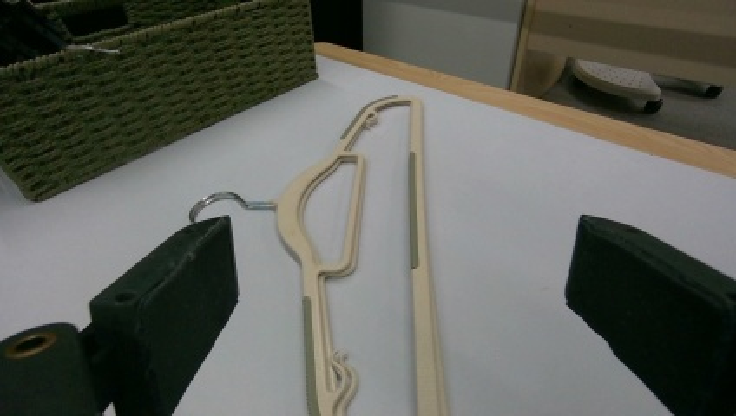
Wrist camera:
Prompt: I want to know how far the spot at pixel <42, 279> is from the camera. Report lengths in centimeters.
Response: 29.1 centimeters

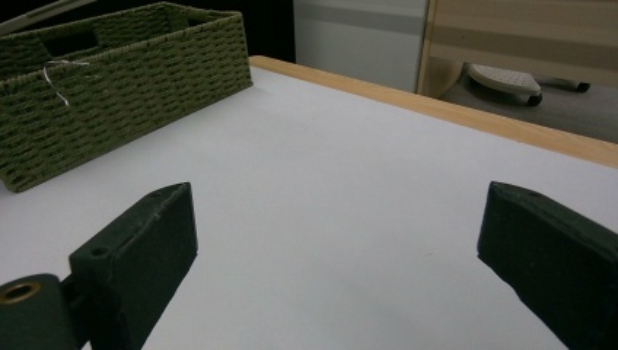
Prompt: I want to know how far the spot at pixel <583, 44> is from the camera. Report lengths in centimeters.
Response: 109.1 centimeters

